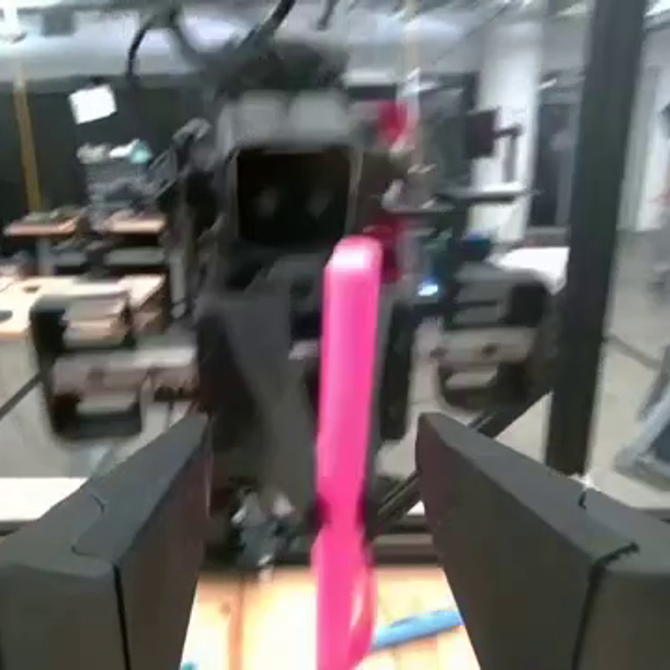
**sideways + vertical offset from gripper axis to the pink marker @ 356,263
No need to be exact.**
Right 1 centimetre, then up 3 centimetres.

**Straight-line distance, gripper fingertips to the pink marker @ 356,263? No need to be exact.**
3 centimetres.

